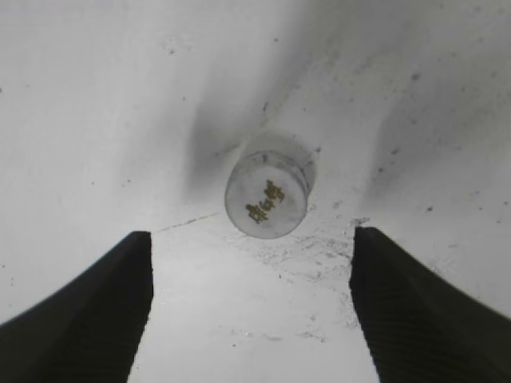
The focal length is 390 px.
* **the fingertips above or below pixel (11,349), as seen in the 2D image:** above
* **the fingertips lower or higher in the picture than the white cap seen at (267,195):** lower
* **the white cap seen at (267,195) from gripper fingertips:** 3 centimetres
